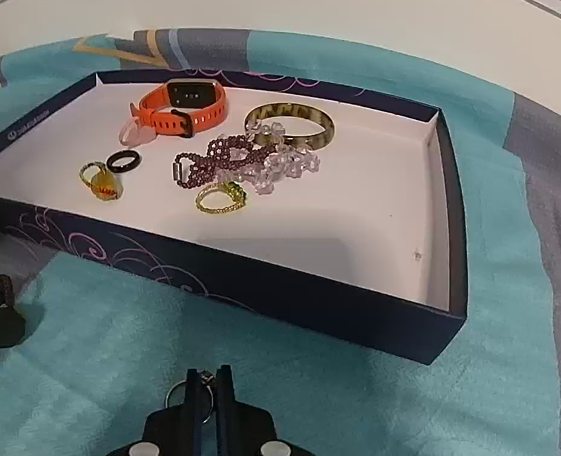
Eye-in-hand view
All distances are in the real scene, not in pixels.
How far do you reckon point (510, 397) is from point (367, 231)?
approx 10 centimetres

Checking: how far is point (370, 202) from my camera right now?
About 20 centimetres from the camera.

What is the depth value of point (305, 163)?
The camera is 22 centimetres from point (305, 163).

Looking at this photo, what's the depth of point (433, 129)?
About 25 centimetres.

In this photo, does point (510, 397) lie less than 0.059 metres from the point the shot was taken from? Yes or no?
No.

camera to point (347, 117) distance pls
26 centimetres from the camera.

